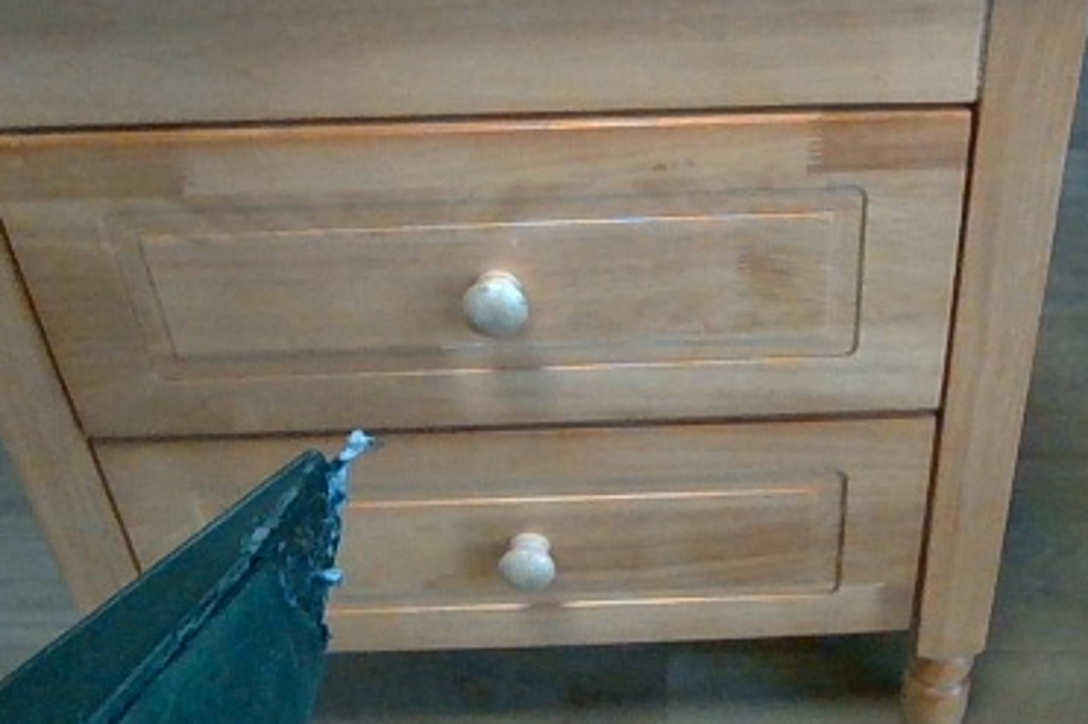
Please tell me how long the drawer at (230, 279) is. Use cm. Leave out the unit. -> 37.1
Depth of the drawer at (230, 279) from the viewer? Use cm. Leave out the unit. -> 46.6
